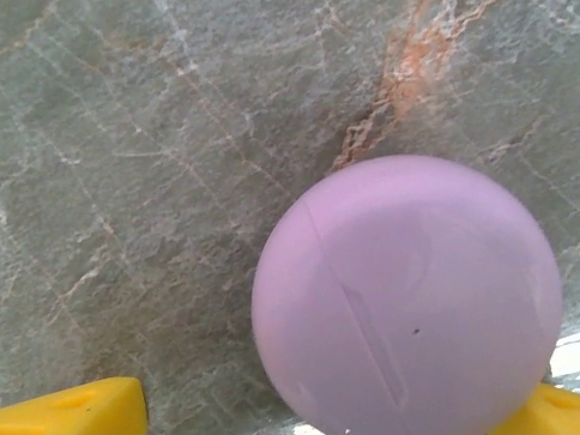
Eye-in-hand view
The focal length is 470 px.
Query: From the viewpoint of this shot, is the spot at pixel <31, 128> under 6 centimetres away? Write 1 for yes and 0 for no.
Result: 0
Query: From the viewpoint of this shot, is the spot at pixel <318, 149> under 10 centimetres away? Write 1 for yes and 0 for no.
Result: 1
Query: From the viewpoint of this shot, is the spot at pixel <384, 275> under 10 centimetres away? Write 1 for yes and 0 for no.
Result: 1
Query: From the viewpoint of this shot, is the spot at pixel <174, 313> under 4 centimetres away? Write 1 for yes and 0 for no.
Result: 0
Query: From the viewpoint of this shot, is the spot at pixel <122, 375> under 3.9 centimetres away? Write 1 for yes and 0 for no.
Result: 0
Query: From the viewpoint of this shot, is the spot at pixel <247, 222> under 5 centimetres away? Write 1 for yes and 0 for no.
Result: 0
